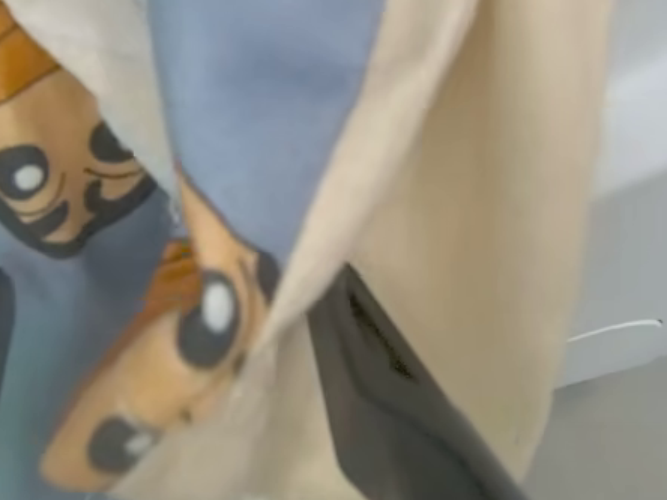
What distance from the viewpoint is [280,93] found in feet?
0.218

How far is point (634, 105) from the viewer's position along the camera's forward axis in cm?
16.8

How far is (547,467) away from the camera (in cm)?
41.3

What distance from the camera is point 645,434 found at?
43.3 cm

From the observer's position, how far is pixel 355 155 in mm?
71

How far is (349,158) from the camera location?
0.070 meters

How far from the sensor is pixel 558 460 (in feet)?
1.365

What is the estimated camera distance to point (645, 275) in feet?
0.859

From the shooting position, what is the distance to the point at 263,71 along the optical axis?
66 millimetres
